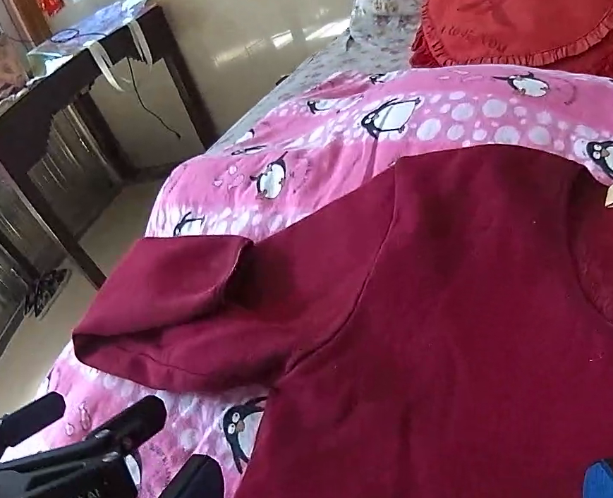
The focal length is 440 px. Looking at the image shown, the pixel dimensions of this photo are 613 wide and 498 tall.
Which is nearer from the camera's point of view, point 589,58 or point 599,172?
point 599,172

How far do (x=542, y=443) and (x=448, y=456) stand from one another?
0.05 meters

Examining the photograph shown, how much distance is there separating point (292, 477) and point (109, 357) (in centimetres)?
19.2

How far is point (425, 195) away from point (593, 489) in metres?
0.21

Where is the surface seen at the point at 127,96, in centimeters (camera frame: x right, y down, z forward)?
(-88.8, -76.3, 191.4)

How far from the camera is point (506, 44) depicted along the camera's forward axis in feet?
1.80

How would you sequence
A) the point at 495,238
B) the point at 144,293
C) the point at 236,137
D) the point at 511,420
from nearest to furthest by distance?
the point at 511,420 → the point at 495,238 → the point at 144,293 → the point at 236,137

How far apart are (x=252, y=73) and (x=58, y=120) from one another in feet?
3.93

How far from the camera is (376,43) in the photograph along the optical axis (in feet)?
2.81

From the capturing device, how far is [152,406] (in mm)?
202

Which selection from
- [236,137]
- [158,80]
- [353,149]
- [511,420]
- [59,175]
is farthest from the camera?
[59,175]

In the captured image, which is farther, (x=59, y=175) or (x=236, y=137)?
(x=59, y=175)

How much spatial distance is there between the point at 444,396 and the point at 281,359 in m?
0.10

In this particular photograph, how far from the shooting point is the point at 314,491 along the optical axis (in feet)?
0.69

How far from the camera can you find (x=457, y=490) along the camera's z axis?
18.3 centimetres

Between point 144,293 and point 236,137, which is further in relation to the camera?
point 236,137

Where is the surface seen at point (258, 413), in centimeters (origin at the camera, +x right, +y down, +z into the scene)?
(-3.4, 10.5, 27.0)

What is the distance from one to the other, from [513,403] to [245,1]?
60.97 inches

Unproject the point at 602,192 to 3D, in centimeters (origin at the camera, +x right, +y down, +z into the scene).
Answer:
(18.4, -4.5, 23.1)

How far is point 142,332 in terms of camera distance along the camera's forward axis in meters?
0.32

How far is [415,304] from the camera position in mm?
251

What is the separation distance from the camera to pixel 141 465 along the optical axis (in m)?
0.27

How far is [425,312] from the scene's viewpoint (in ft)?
0.81
